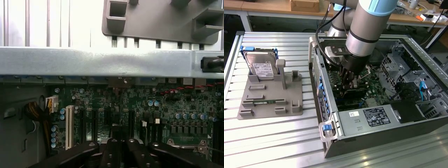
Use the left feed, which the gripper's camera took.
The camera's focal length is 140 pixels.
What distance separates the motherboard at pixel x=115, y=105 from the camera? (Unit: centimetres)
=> The camera is 23.2 centimetres from the motherboard at pixel x=115, y=105.
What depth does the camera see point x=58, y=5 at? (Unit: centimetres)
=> I'd say 24.5 centimetres.
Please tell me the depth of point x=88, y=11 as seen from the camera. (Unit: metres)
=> 0.247 metres or so.
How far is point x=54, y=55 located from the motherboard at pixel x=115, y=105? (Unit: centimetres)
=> 16.5 centimetres
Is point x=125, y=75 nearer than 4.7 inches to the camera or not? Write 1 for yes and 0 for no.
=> 1
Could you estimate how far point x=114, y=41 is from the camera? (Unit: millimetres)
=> Maybe 250 millimetres.
